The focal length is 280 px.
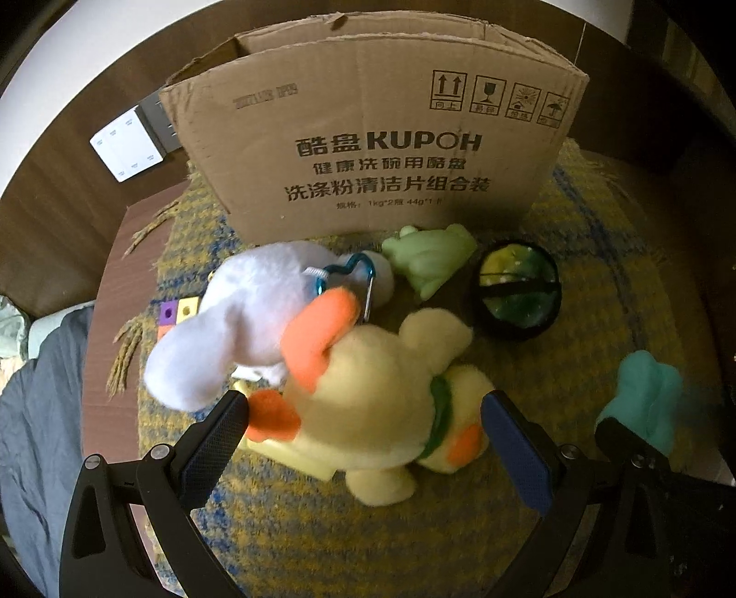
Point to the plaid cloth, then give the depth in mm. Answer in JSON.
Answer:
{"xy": [322, 543], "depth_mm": 138}

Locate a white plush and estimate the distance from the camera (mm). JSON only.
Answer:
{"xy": [249, 322], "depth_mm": 113}

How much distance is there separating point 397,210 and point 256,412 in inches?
6.18

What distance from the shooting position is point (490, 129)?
0.396 ft

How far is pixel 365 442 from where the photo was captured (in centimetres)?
11.0

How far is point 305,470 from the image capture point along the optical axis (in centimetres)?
14.7

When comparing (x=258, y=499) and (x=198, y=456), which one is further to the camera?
(x=258, y=499)

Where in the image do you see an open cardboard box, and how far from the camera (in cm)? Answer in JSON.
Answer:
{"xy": [368, 152], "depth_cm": 14.3}

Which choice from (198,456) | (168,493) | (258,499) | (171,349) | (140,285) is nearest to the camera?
(168,493)

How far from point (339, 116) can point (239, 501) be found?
0.246 m

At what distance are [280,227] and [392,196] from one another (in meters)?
0.086

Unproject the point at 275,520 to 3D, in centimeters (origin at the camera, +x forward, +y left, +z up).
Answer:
(14.5, 6.2, -14.3)

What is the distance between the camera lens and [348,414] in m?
0.110

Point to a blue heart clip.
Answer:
[350,276]

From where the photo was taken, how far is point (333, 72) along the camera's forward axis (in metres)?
0.090

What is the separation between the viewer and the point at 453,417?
125 millimetres

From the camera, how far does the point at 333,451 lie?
0.111 m

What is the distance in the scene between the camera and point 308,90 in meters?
0.100

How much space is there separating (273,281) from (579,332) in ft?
0.693

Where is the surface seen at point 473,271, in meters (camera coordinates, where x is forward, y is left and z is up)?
(0.178, -0.071, 0.026)

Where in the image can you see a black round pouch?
(518, 295)

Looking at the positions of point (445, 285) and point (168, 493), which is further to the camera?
point (445, 285)

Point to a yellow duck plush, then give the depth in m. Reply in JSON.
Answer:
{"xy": [382, 400], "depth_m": 0.110}
